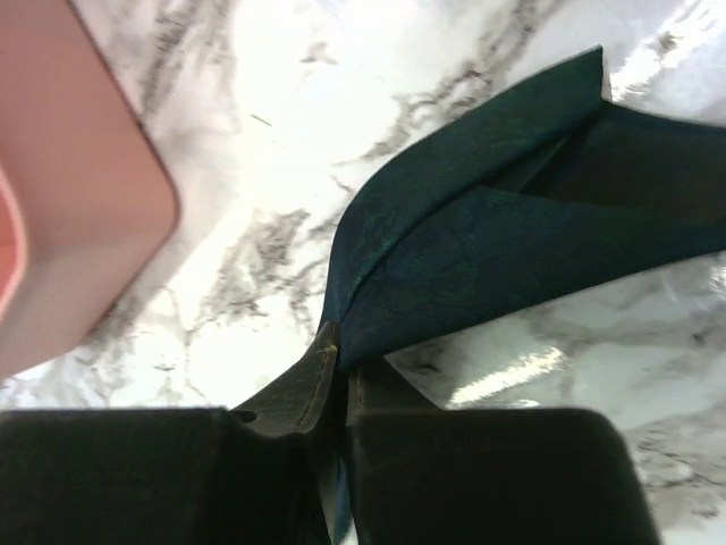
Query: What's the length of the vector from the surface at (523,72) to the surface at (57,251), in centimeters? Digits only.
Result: 20.5
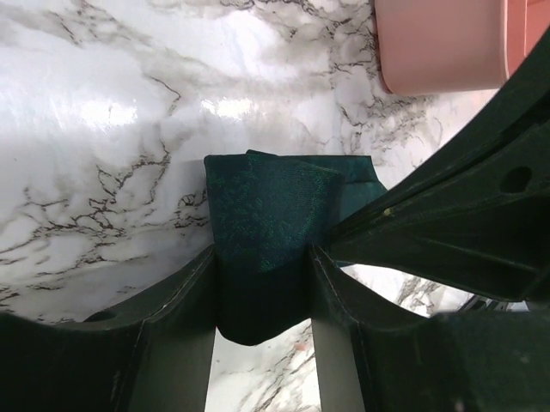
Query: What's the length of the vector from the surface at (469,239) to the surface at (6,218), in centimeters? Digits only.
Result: 16.9
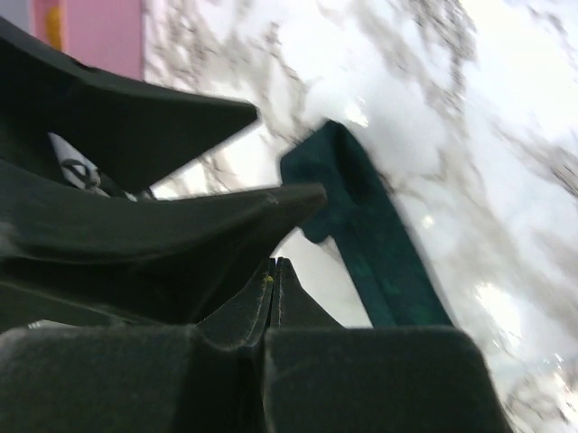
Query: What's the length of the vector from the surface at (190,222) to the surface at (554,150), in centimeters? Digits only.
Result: 17.0
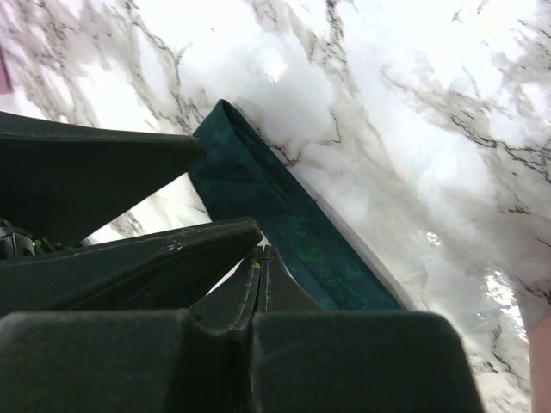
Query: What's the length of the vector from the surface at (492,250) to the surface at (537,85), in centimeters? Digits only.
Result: 7.0
